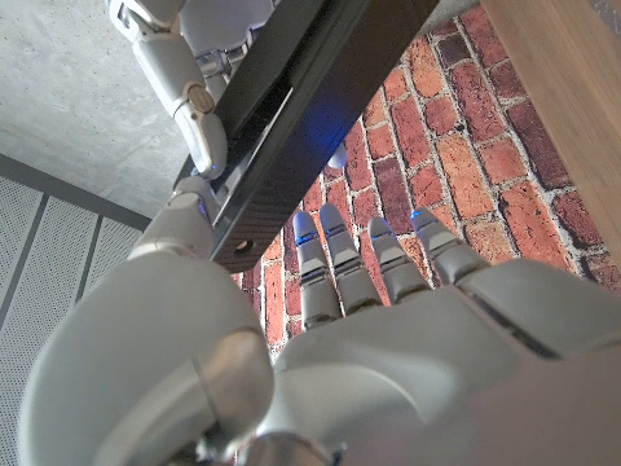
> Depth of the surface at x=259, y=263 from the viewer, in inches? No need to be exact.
Depth: 31 inches.
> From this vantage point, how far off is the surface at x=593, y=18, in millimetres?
Roughly 315 millimetres from the viewpoint.
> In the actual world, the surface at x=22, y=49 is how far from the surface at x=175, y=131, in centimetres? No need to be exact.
Somewhere around 40 centimetres.
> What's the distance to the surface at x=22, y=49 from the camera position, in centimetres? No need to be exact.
About 76 centimetres from the camera.
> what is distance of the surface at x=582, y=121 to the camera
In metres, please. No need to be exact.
About 0.39 metres from the camera.
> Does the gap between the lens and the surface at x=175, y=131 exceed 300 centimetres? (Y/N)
N.
